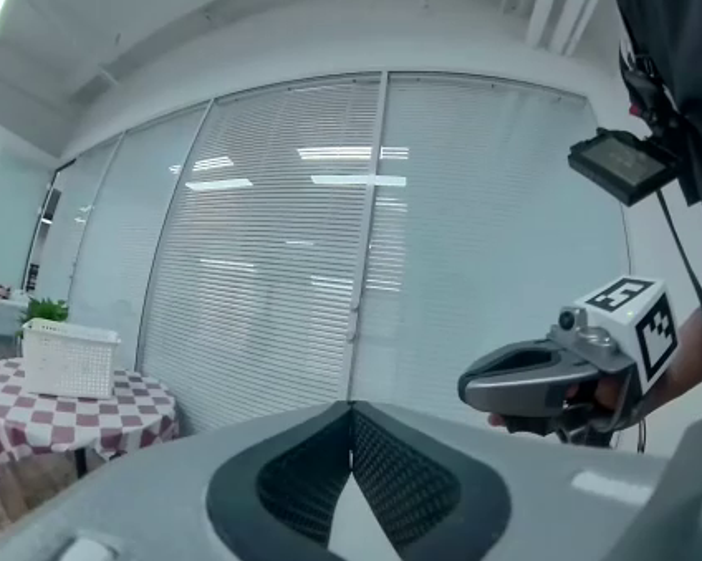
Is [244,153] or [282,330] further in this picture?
[244,153]

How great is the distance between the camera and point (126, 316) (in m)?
1.125

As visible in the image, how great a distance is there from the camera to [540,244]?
809mm

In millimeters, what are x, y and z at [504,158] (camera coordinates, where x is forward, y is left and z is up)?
(903, -649, 523)

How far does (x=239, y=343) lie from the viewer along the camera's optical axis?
97.4 cm

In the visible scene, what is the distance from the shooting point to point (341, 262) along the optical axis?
3.110ft

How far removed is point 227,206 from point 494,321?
1.255 m

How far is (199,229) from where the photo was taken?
113.5cm

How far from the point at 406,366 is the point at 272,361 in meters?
0.508

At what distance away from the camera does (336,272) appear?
3.097ft

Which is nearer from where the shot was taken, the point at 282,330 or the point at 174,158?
the point at 282,330

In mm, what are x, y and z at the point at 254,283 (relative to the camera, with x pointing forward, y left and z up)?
(1011, 405, -14)

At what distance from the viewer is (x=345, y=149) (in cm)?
105.5

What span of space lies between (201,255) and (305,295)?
591mm

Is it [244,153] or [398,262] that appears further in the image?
[244,153]

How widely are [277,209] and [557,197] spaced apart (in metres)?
1.191

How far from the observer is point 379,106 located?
3.506 feet

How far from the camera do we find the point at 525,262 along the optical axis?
0.809 meters

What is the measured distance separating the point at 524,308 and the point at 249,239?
1.136m

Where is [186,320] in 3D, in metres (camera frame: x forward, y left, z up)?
(1.053, 0.773, -0.187)

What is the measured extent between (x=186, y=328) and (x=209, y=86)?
1.652 m

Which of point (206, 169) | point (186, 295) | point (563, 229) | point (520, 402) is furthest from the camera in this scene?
point (206, 169)

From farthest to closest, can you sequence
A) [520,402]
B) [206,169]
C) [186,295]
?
[206,169], [186,295], [520,402]
